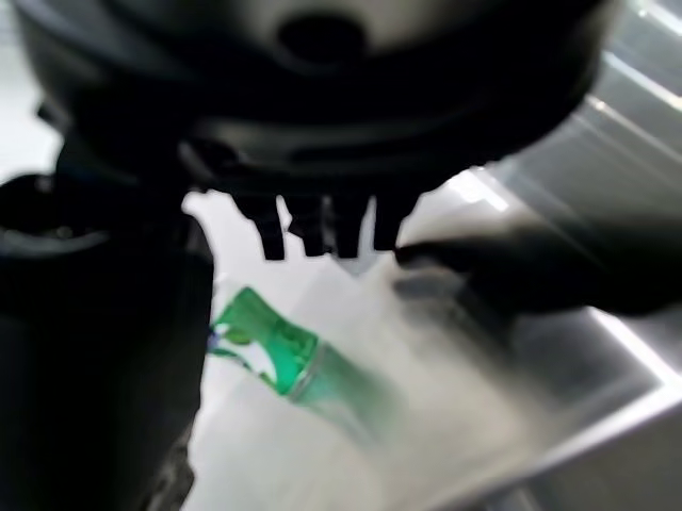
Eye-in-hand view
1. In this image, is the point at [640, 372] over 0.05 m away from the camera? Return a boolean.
true
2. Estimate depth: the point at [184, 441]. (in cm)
7.2 cm
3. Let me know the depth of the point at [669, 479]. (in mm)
98 mm
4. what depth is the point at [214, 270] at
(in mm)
69 mm
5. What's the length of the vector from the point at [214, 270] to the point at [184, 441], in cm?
3.9 cm
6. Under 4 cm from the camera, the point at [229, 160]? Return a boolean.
false
